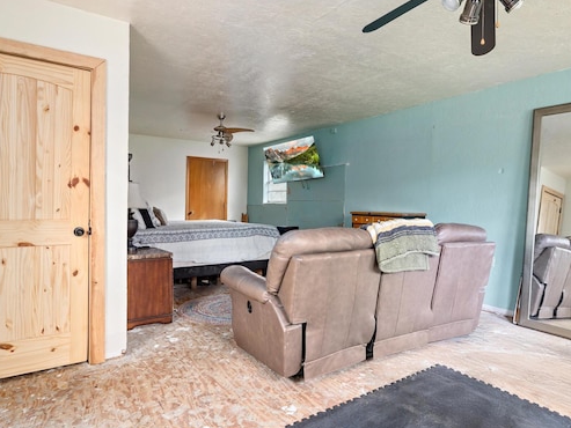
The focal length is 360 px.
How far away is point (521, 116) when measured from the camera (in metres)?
3.60

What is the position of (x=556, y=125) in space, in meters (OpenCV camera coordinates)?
(2.62, -0.86, 3.33)

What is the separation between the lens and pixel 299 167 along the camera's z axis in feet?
21.9

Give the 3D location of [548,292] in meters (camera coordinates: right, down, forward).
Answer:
(2.56, 0.76, 3.37)

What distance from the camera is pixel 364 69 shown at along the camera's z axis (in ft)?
11.4

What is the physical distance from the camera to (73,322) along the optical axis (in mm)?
2541

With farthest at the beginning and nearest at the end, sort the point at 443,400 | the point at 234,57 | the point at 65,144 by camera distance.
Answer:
1. the point at 234,57
2. the point at 65,144
3. the point at 443,400

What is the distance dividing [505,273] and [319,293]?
8.90 feet

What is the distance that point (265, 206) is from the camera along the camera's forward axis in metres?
8.12

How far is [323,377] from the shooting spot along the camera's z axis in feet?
7.73

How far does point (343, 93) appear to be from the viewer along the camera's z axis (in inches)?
168

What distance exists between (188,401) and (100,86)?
2.12 m

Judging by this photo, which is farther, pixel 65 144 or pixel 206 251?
pixel 206 251

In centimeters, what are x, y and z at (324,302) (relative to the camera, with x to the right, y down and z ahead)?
(25, 54, 221)

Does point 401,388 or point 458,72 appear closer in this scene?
point 401,388

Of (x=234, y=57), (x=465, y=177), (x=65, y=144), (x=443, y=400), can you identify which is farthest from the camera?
(x=465, y=177)

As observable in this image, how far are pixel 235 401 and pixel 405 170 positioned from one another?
3.85 metres

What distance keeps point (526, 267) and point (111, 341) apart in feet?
12.4

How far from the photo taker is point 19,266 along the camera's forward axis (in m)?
2.37

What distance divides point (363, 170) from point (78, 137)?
13.5ft

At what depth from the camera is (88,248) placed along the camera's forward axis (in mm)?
2573

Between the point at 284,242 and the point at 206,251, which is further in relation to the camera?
the point at 206,251

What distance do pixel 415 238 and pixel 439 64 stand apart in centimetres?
184
